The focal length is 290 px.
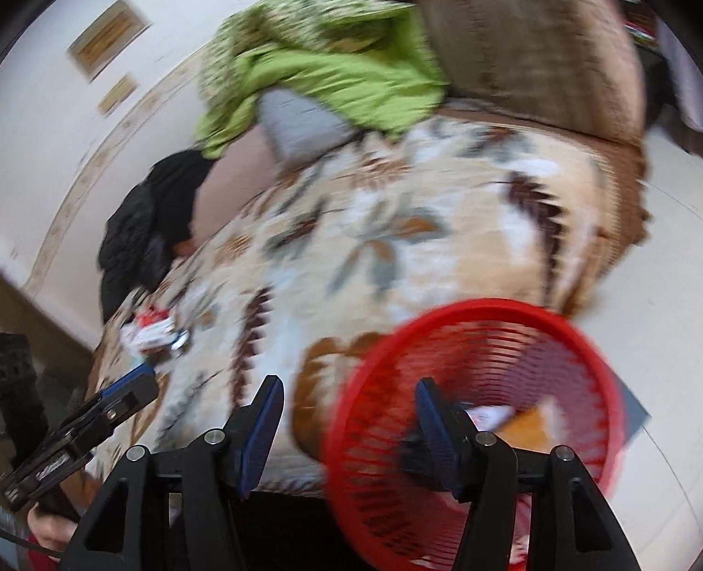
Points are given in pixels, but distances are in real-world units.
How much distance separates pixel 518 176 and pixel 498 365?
0.224m

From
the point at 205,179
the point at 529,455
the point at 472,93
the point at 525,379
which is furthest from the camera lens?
the point at 205,179

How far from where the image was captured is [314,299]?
0.317 meters

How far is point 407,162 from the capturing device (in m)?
0.421

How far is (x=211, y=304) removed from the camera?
465 mm

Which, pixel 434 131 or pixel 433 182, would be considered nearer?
pixel 433 182

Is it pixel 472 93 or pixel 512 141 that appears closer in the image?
pixel 512 141

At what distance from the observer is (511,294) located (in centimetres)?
24.2

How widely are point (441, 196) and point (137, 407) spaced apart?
1.181ft

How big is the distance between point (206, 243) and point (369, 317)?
0.658 metres

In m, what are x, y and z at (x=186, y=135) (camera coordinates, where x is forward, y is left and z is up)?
(0.856, 0.633, 0.601)

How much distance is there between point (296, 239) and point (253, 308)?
132mm

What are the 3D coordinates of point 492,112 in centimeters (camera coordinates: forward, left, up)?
(42.1, -26.9, 33.7)

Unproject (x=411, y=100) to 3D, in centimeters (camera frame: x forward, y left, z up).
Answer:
(53.9, -13.6, 42.7)

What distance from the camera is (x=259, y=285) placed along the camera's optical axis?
405 mm

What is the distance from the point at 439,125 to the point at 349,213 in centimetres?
29.2

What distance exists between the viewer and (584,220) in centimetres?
24.2

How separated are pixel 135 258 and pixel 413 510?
965mm

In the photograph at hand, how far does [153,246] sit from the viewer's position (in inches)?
28.93

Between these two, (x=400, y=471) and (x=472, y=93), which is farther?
(x=472, y=93)

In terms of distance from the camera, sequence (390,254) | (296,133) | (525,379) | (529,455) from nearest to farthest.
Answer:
(529,455) → (525,379) → (390,254) → (296,133)

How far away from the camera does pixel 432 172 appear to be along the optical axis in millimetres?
368

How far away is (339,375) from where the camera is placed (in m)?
0.250
